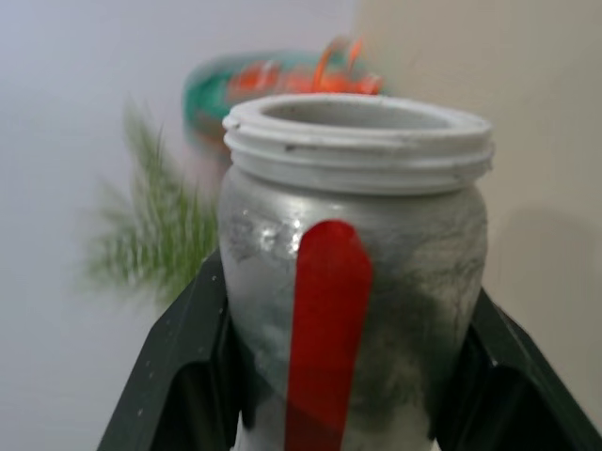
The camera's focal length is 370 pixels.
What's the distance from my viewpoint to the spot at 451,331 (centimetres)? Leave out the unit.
6.0

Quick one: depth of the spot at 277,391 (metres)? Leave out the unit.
0.061

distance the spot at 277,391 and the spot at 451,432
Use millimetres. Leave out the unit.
34

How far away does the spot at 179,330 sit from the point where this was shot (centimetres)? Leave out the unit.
6.2

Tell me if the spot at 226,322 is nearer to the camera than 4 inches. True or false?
True.

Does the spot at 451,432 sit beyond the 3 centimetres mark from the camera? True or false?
True.

